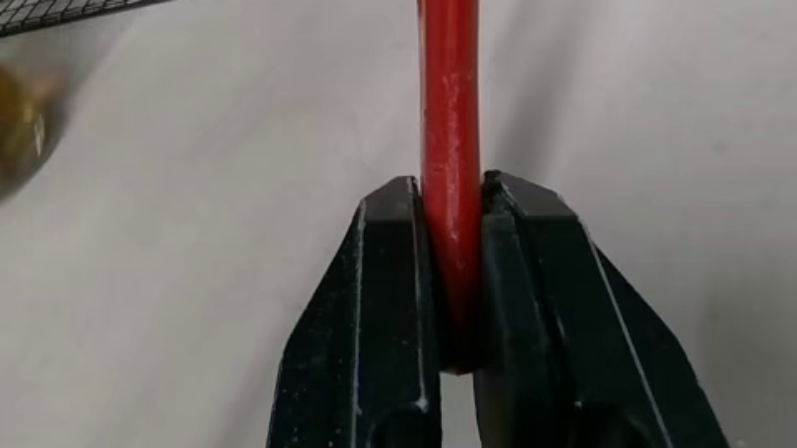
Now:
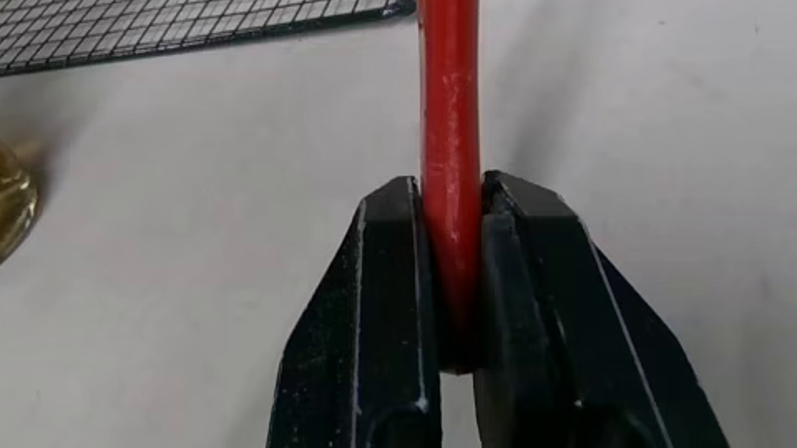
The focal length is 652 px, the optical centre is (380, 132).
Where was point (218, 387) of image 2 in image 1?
[228, 280]
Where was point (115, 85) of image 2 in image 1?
[111, 34]
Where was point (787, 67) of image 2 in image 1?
out of view
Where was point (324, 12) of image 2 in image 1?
out of view
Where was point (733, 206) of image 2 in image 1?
[690, 82]
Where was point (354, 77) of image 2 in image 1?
[339, 5]
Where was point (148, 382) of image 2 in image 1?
[163, 284]
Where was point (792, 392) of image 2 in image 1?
[743, 228]
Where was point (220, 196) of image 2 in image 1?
[218, 121]
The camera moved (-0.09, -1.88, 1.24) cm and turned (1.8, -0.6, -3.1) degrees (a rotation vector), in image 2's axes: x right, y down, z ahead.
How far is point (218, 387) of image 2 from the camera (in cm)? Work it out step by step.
Match in image 1: (228, 280)
Lens distortion: small
Without the rotation = (228, 280) rotated by (-1.8, 0.6, 3.1) degrees = (226, 293)
Disparity in y = 293 − 387 = -94 px
Pixels from centre = 293 − 132 = 161 px
Depth = (focal length × move down − pixels from centre × move ahead) / disparity = (652 × (-1.88) − 161 × 1.24) / (-94) = (-1225.76 − 199.64) / (-94) = -1425.4 / (-94) = 15.2 cm
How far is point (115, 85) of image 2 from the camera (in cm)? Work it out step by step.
Match in image 1: (111, 34)
Lens distortion: small
Without the rotation = (111, 34) rotated by (-1.8, 0.6, 3.1) degrees = (125, 41)
Disparity in y = 41 − 85 = -44 px
Pixels from centre = 41 − 132 = -91 px
Depth = (focal length × move down − pixels from centre × move ahead) / disparity = (652 × (-1.88) − (-91) × 1.24) / (-44) = (-1225.76 − (-112.84)) / (-44) = -1112.92 / (-44) = 25.3 cm
